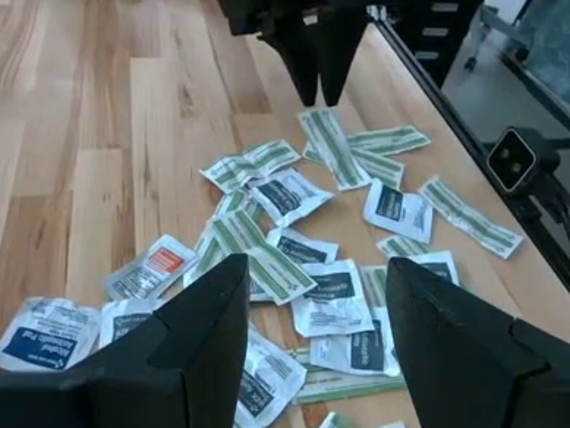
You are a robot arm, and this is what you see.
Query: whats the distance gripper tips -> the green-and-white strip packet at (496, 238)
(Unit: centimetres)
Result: 32.2
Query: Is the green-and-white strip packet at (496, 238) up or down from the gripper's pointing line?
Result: down
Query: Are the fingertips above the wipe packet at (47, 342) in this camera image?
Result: yes
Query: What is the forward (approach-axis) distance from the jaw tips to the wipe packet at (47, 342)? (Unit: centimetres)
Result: 13.4
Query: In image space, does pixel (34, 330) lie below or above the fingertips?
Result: below
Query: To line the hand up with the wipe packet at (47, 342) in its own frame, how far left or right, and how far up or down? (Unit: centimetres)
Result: 14.9 to the left, 11.7 down
